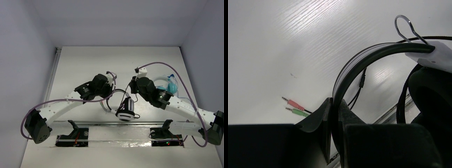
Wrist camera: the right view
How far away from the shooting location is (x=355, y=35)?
0.28 meters

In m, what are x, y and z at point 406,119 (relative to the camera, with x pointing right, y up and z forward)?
(0.157, -0.081, 0.328)

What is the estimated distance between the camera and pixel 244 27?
0.761 ft

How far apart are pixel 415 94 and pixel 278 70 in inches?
9.04

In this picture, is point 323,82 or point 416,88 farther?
point 323,82

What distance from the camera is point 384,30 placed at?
0.940 ft

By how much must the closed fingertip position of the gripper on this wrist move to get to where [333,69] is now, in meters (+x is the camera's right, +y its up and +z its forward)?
(-0.009, 0.050, 0.126)

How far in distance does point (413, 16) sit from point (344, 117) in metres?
0.31

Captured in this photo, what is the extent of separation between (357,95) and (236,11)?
263 millimetres

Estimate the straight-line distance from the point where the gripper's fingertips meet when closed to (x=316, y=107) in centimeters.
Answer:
14.0

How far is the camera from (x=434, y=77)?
0.455ft

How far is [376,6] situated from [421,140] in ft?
1.00

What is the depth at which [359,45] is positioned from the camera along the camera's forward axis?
280 mm

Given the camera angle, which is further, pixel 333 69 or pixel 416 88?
pixel 333 69

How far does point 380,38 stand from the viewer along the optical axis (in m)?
0.29

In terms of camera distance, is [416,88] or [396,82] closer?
[416,88]

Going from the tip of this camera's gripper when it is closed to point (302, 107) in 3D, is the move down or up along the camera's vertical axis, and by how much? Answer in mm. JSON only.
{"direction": "down", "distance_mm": 26}

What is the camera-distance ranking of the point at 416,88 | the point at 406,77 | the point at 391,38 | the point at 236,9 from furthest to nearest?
the point at 406,77 → the point at 391,38 → the point at 236,9 → the point at 416,88

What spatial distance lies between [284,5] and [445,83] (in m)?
0.27

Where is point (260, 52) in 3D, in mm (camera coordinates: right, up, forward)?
(-144, 60, 243)

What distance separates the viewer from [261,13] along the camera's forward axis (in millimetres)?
234

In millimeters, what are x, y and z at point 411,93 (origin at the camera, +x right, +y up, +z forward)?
(95, -10, 184)

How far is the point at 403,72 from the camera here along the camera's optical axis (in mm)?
311

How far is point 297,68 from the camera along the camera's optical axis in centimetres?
26.1

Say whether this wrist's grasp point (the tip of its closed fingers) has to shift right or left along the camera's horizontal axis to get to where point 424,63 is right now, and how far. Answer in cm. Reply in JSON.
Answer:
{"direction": "right", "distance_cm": 8.8}

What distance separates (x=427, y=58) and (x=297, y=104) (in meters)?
0.23

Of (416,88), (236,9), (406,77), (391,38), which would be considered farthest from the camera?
(406,77)
